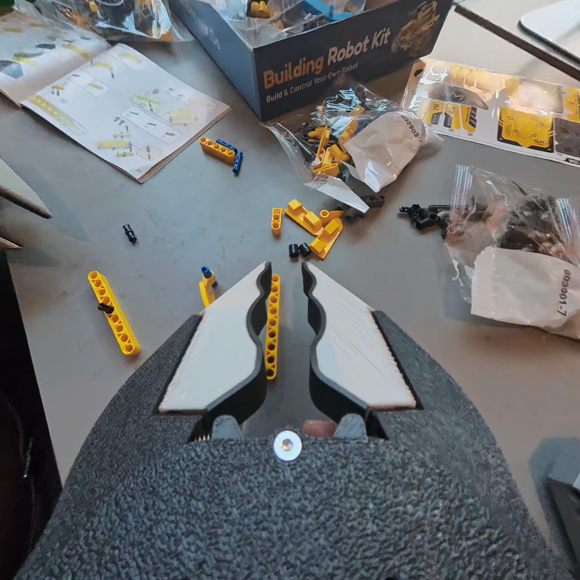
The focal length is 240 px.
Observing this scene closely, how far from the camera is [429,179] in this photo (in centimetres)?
22.0

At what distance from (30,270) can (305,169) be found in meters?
0.237

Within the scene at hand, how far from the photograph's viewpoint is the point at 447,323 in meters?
0.171

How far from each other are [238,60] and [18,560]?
0.456 metres

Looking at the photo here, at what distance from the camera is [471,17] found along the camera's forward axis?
329 mm

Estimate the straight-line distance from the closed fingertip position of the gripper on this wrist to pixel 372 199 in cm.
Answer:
10.9

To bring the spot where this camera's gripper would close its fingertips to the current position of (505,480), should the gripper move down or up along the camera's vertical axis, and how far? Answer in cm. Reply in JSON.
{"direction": "down", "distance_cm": 5.3}

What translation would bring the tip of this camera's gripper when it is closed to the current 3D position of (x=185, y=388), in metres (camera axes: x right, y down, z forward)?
(-0.029, 0.041, -0.085)

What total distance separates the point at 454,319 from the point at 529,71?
1.099ft

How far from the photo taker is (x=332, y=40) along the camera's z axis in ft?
0.711

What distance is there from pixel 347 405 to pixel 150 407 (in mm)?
52

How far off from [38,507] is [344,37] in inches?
19.20

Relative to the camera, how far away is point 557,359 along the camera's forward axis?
0.529ft

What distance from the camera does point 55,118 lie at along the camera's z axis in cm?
23.7

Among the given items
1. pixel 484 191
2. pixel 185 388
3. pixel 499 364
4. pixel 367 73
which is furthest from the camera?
pixel 367 73

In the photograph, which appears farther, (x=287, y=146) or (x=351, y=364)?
(x=287, y=146)

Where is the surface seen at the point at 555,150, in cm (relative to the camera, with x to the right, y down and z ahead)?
(25.4, -13.3, 23.3)

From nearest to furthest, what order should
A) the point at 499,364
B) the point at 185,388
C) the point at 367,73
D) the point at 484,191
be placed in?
1. the point at 185,388
2. the point at 499,364
3. the point at 484,191
4. the point at 367,73

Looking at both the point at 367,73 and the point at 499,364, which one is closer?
the point at 499,364

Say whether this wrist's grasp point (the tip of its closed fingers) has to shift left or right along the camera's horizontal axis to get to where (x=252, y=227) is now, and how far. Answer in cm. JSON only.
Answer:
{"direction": "left", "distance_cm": 3.1}

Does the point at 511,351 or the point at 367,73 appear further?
the point at 367,73

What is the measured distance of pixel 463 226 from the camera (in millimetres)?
192

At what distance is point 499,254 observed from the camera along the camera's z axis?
6.14 inches

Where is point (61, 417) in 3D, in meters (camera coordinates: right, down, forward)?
(-0.140, 0.078, 0.149)

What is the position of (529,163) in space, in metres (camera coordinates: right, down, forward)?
(0.223, -0.118, 0.227)

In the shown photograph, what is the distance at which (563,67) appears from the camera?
11.20 inches

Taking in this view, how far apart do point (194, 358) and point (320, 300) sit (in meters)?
0.053
